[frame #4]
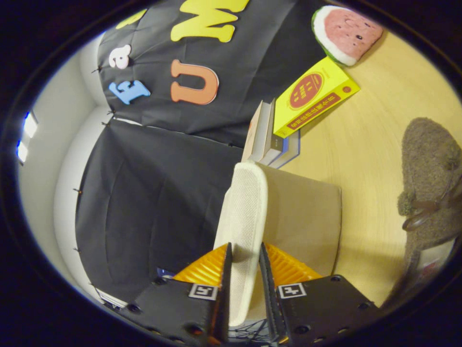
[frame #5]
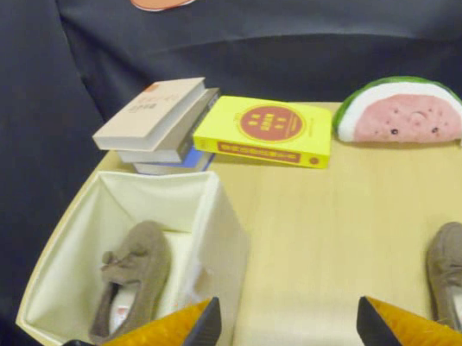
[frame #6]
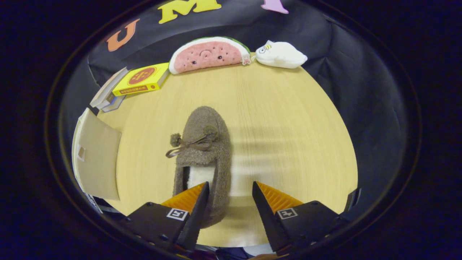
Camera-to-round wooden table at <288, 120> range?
about 0.250 meters
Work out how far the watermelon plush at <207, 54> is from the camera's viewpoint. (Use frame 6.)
about 0.303 meters
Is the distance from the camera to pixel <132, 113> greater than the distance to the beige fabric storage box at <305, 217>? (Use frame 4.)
yes
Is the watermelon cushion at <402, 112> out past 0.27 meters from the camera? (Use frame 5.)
yes
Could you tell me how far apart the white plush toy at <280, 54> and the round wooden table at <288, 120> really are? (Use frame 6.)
about 0.285 meters
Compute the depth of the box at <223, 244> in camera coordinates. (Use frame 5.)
about 0.296 meters
